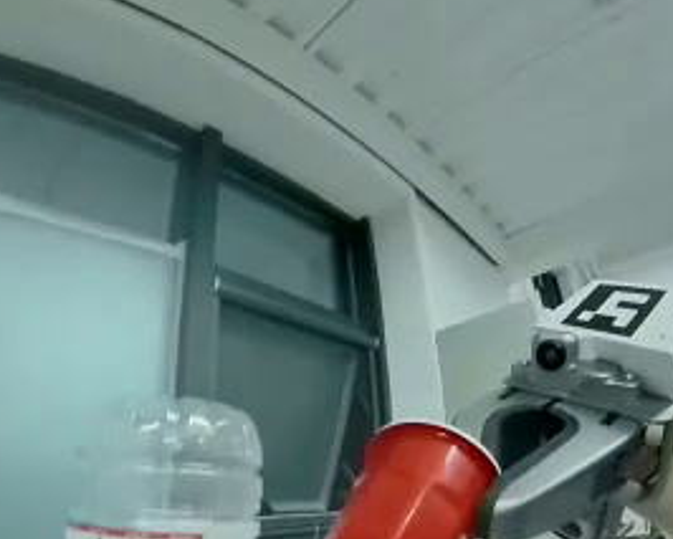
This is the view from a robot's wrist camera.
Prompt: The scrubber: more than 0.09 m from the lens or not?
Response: I can't see the scrubber here.

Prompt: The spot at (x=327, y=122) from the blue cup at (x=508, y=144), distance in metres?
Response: I don't see the blue cup anywhere in the frame.

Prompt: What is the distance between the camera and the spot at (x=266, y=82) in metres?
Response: around 1.49 m

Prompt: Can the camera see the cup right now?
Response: yes

